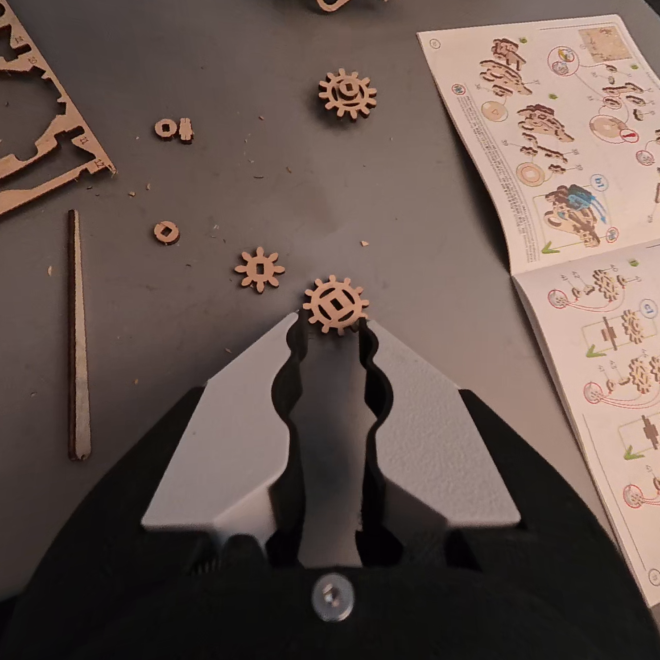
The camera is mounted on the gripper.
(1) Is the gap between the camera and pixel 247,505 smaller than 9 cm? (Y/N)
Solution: Y
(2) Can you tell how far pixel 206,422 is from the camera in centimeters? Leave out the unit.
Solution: 8.4
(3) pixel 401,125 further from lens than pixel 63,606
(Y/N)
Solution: Y
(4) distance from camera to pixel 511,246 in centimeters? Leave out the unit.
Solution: 17.7
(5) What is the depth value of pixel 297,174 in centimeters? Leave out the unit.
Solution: 18.0
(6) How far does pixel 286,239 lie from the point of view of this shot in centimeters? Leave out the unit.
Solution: 17.0
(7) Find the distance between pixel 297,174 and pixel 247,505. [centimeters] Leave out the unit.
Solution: 15.8
